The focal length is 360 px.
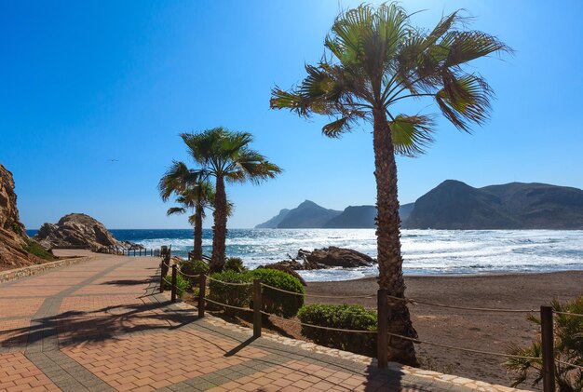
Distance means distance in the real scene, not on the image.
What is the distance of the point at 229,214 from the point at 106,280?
26.9ft

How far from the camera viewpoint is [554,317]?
18.2 ft

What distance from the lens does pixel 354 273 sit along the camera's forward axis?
34.6 metres

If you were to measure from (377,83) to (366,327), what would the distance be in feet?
16.4

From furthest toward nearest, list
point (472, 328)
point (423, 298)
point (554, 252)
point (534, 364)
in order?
point (554, 252) > point (423, 298) > point (472, 328) > point (534, 364)

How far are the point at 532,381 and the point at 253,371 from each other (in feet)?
19.9

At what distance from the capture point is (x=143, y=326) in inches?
288

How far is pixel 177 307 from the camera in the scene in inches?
369

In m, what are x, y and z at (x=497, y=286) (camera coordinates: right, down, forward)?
(13.52, 5.92, 23.34)

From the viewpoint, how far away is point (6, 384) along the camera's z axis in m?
4.33

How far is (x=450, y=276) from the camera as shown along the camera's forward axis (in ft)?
93.7

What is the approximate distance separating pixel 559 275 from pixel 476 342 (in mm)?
22632

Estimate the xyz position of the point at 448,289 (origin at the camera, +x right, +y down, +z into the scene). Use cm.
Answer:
(1002, 594, 2273)

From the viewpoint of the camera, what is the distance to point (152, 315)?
8469 mm

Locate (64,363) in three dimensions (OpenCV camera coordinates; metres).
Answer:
(-3.22, 2.38, 5.05)

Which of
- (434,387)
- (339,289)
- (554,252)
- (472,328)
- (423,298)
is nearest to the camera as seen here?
(434,387)

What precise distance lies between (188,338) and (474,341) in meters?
8.82

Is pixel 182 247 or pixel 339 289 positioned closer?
pixel 339 289

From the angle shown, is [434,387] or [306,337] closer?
[434,387]

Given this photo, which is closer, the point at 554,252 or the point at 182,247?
the point at 554,252

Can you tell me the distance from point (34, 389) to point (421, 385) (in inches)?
181

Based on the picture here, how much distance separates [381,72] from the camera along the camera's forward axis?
7215mm

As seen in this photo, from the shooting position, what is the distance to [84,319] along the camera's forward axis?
7809mm
